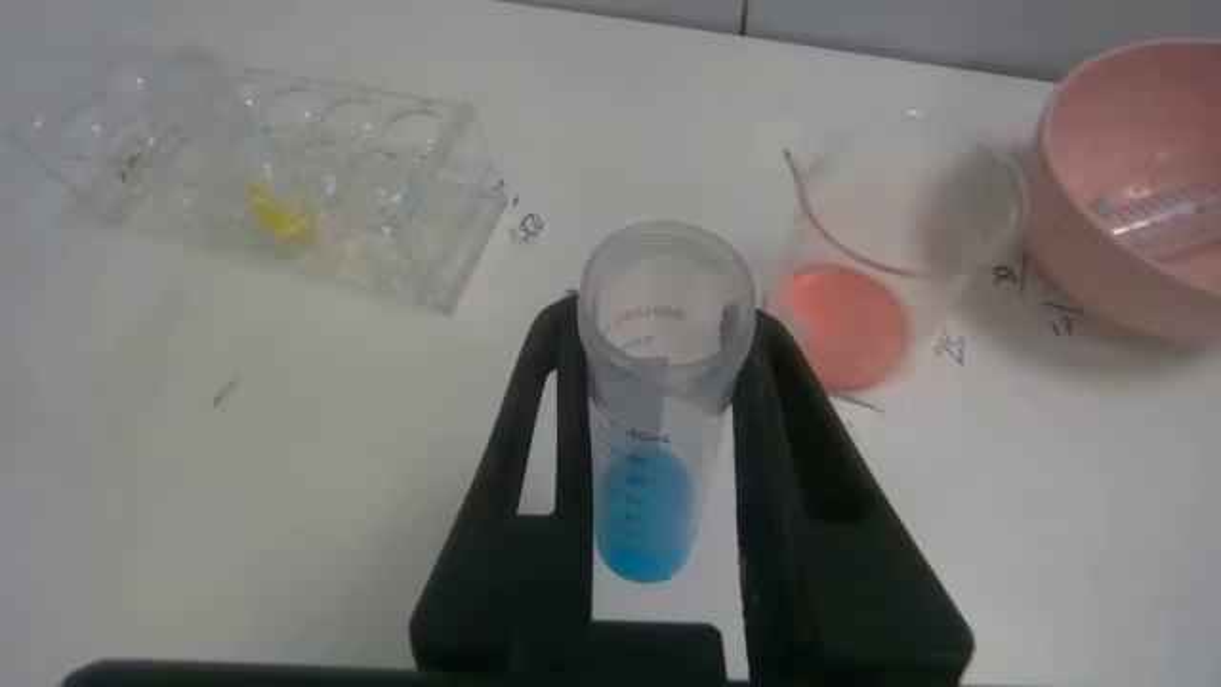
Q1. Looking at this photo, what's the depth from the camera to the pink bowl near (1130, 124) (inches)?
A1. 12.2

